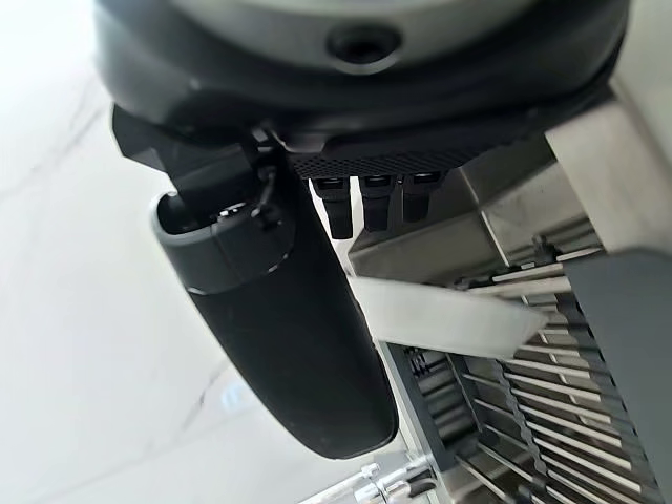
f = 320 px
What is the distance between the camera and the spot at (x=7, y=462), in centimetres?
43.5 centimetres
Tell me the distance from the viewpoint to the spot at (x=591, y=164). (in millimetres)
99 millimetres
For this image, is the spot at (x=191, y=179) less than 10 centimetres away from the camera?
yep
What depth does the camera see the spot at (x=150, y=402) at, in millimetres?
463 millimetres
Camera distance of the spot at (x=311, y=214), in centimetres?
6.6 centimetres
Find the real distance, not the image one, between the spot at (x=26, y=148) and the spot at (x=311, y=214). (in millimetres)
712 millimetres
